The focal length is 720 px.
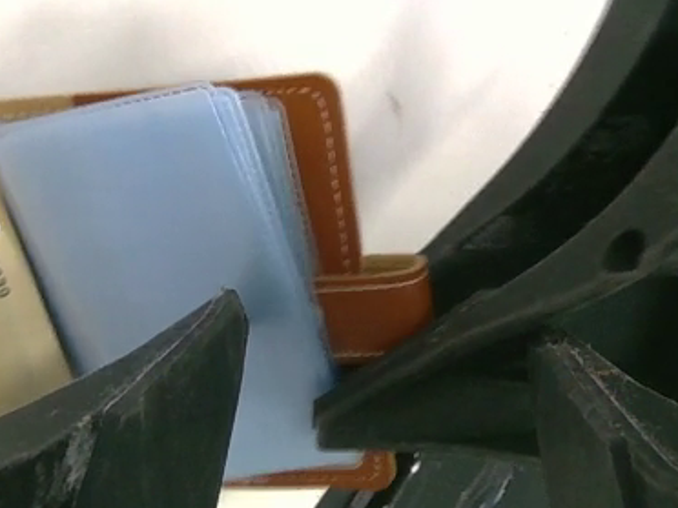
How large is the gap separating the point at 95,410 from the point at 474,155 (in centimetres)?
23.2

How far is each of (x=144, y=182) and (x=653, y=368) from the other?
0.114 metres

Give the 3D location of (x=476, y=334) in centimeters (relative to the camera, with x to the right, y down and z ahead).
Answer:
(2.8, 1.6, 14.4)

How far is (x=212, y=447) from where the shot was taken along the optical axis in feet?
0.432

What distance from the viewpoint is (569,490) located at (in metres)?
0.111

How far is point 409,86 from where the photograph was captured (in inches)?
10.53

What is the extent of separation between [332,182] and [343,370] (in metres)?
0.045

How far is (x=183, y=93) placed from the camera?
0.141m

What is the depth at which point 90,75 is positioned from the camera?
0.595ft

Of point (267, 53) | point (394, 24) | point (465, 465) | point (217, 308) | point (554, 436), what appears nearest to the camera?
point (554, 436)

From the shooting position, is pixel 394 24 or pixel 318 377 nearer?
pixel 318 377

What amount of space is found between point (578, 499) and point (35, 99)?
5.63 inches

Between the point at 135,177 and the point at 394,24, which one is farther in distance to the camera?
the point at 394,24

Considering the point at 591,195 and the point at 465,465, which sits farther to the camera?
the point at 465,465

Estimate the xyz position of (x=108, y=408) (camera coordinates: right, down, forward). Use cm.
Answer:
(-3.0, 2.1, 9.8)

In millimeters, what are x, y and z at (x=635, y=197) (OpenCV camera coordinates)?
(55, -11, 128)

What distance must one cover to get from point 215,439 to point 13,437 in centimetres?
4.9

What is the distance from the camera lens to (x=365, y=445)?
6.41 inches

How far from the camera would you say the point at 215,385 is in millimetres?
134

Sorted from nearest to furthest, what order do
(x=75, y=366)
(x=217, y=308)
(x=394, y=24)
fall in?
(x=217, y=308) < (x=75, y=366) < (x=394, y=24)

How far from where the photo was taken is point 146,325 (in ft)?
0.523

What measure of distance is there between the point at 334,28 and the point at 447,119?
6.9 cm

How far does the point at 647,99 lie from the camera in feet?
0.470
